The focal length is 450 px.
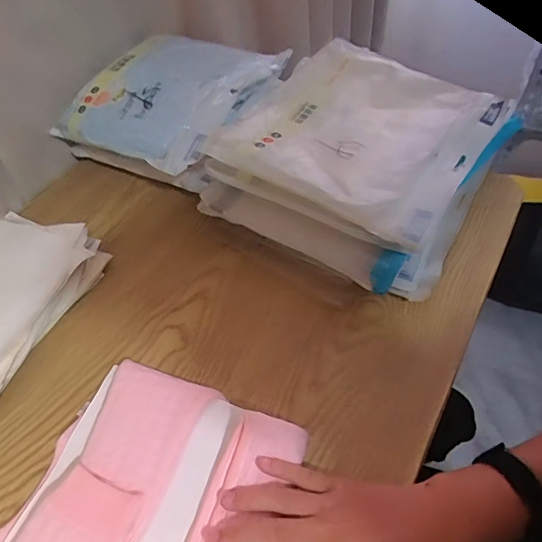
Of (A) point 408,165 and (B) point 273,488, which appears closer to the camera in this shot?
(B) point 273,488

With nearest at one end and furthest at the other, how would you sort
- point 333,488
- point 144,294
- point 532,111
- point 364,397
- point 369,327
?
point 333,488 → point 364,397 → point 369,327 → point 144,294 → point 532,111

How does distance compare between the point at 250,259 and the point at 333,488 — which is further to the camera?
the point at 250,259

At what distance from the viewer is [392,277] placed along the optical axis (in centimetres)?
47.9

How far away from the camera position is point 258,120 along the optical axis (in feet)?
1.864

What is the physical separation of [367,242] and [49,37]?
1.834 ft

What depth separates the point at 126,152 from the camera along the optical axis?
22.97 inches

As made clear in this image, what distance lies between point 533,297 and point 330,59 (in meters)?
0.860

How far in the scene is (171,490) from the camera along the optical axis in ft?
1.233

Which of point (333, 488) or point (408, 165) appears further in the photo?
point (408, 165)

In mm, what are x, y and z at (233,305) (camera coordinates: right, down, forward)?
(-42, 38, 512)

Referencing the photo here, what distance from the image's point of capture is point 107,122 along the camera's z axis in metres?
0.606

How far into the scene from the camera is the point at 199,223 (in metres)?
0.572

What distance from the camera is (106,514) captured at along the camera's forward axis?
357 mm

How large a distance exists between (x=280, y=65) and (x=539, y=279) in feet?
2.995

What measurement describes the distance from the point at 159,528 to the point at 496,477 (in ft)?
0.874

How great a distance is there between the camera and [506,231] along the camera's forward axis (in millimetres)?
561

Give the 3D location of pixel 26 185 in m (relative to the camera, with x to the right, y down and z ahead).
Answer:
(-0.345, -0.120, 0.639)

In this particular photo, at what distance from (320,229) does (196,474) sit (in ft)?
0.906

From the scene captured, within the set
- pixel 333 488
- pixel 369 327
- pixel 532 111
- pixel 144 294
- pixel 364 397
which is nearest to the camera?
pixel 333 488

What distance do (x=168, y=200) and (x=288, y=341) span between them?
26.3 centimetres

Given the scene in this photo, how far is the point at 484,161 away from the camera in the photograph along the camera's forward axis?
1.766 ft

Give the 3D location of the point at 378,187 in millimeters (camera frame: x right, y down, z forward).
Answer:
(116, -90, 486)
